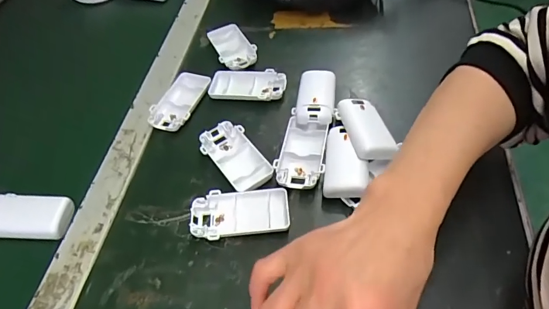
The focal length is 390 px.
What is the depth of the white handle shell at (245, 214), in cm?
38.0
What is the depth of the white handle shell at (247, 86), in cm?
48.8
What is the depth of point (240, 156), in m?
0.41
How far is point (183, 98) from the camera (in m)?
0.48
